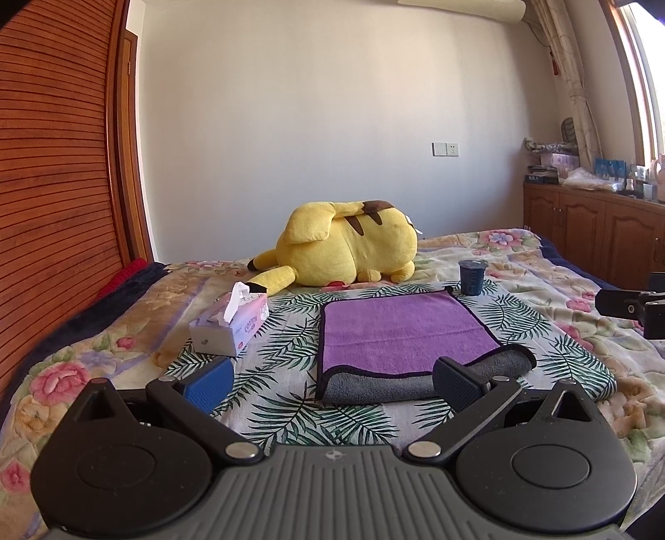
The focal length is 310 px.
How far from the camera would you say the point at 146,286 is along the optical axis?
0.774 m

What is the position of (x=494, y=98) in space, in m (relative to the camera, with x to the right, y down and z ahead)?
(1.020, -1.217, 1.518)

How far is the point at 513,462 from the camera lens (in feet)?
0.165

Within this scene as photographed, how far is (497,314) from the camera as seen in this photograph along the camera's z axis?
538mm

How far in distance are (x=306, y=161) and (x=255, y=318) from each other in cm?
136.6

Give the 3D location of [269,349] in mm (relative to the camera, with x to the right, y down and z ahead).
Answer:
(-108, 101, 490)

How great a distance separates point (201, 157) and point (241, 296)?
147.1cm

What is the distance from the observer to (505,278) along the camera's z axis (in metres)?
0.761

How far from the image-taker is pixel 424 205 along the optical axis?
1.770 m

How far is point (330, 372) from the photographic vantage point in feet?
1.180

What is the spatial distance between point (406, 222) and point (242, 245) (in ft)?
4.150

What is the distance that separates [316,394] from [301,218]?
508 millimetres

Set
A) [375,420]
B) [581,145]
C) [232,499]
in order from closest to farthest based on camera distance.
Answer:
[232,499]
[375,420]
[581,145]

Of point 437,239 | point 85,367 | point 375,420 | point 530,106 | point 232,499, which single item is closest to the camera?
point 232,499

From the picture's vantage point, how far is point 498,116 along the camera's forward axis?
1564mm

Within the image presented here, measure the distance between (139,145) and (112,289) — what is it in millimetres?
1385

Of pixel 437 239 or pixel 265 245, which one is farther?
pixel 265 245

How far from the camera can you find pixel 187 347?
0.498 meters

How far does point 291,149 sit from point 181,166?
2.285 ft

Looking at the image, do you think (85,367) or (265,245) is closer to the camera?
(85,367)

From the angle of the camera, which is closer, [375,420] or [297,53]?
[375,420]

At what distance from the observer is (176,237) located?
1779 mm

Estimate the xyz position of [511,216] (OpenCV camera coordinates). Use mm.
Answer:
(1177, -478, 1789)
